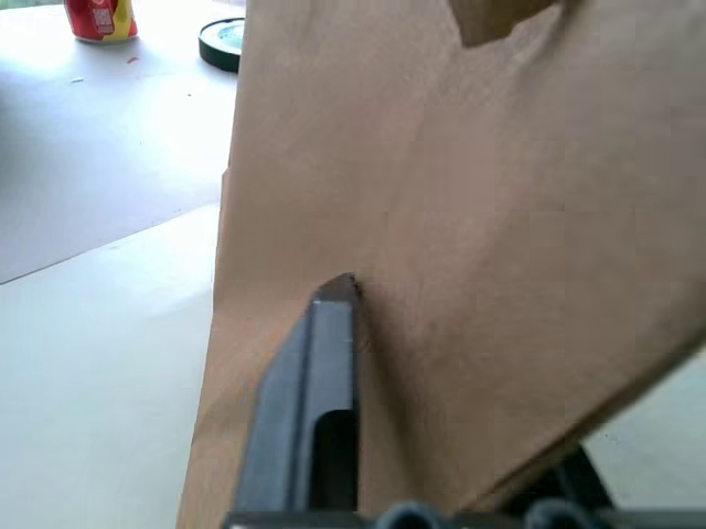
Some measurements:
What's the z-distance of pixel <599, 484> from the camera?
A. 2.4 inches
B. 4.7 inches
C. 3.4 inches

A

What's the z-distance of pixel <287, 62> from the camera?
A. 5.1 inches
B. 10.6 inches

A

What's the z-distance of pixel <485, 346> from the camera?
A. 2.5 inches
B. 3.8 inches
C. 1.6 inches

A

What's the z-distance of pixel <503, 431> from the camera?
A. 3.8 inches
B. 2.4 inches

B

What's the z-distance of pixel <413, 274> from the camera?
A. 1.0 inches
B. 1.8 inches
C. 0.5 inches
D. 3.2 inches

D

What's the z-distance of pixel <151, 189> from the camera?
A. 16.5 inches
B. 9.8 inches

B

